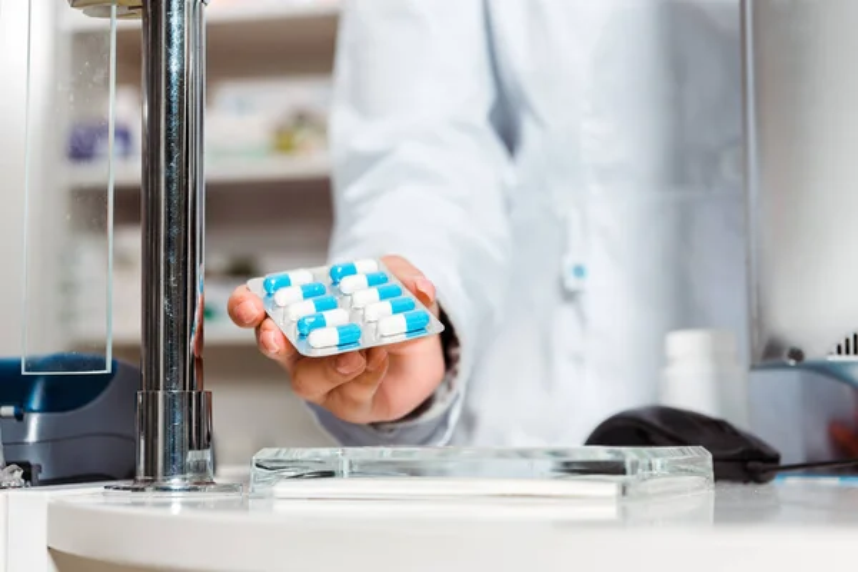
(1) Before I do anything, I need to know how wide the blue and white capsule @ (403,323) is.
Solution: Around 0.3 inches, I'd say.
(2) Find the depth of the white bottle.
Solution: Roughly 40.1 inches.
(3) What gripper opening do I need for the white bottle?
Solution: 2.1 inches or so.
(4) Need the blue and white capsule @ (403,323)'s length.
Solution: Looks like 0.9 inches.
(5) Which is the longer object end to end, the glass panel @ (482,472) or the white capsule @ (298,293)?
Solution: The glass panel is bigger in reality.
